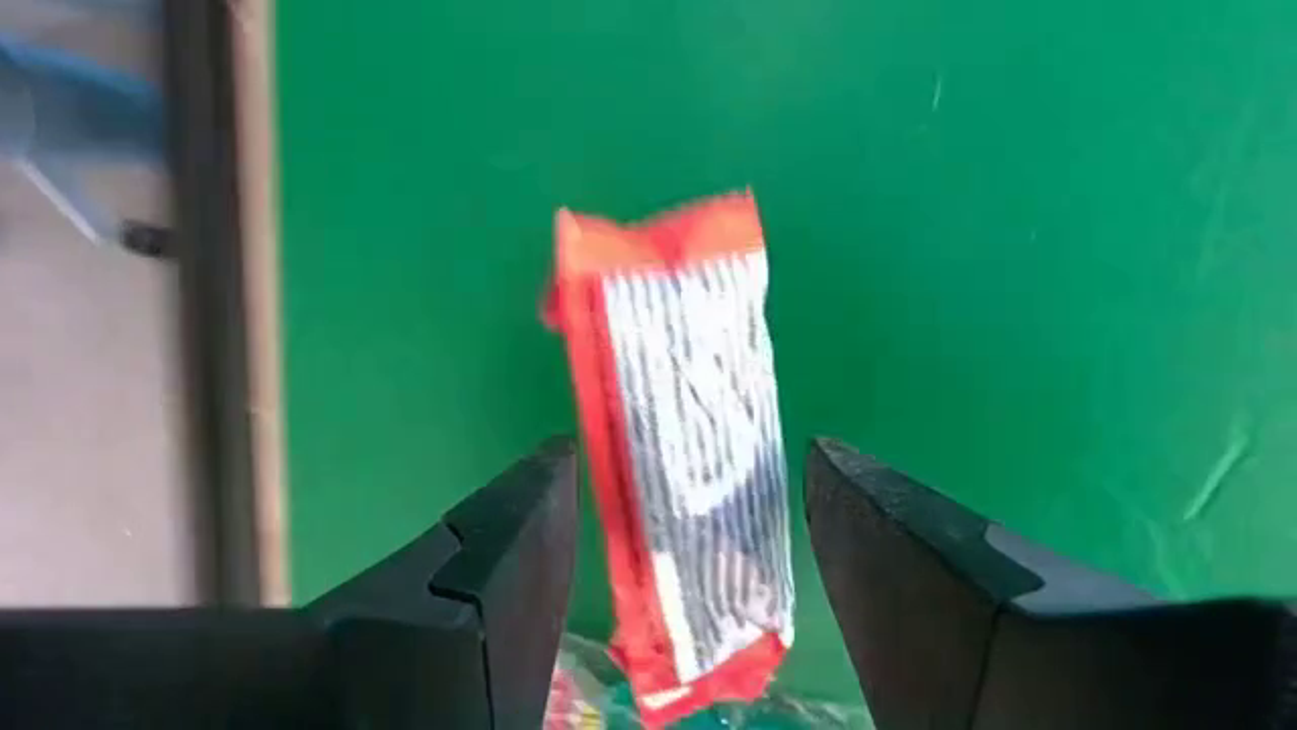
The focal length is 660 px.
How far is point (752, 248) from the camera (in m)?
0.109
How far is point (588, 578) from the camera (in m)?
0.126
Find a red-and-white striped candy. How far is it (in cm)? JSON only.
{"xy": [679, 477], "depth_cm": 10.5}
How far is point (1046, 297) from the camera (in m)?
0.106
